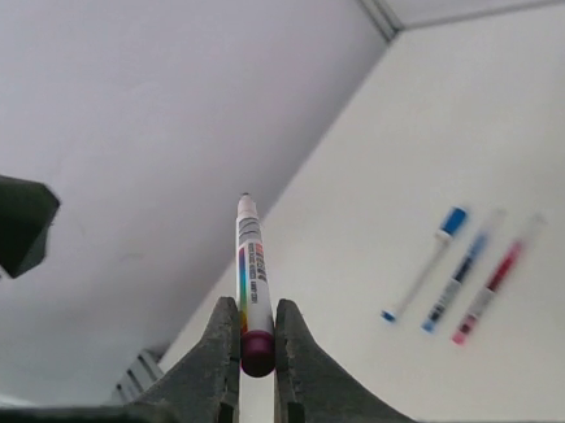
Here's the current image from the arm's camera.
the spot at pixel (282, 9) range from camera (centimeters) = 86.3
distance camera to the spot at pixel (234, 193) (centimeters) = 87.7
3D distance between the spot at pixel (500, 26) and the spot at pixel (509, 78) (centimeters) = 12.5
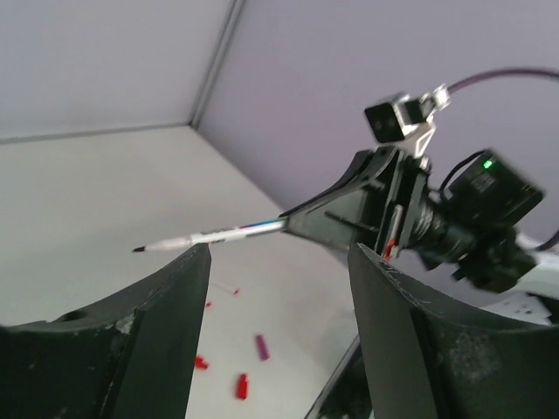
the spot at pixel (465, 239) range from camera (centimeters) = 32.6
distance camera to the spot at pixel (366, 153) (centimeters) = 32.3
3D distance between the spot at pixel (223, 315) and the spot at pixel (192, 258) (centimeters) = 47.8
